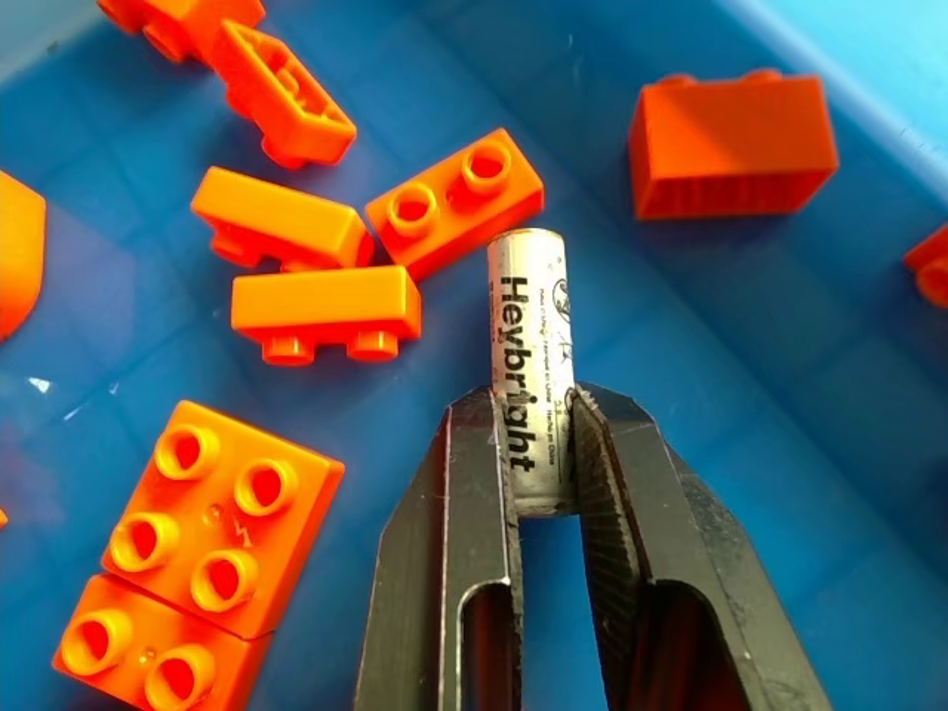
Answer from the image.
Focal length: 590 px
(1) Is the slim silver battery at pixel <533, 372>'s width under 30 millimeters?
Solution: yep
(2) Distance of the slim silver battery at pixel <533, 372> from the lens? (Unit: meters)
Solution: approximately 0.091 meters
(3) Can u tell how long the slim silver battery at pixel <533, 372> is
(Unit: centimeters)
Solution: approximately 4.5 centimeters
